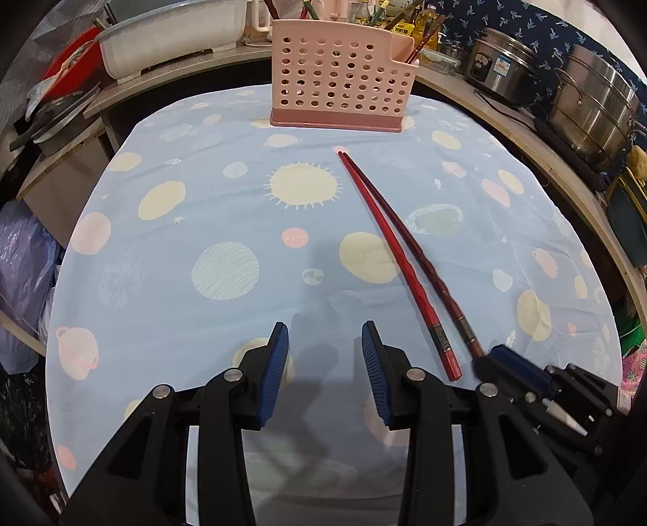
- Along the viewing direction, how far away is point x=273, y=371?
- 8.8 centimeters.
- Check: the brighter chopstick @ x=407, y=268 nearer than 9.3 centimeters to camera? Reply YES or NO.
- NO.
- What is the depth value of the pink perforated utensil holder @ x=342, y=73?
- 22.9 centimeters.
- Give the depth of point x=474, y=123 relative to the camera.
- 41.2 centimeters.
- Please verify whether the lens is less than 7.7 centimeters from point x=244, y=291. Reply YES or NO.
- NO.
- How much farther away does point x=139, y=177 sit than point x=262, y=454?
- 10.9 centimeters.
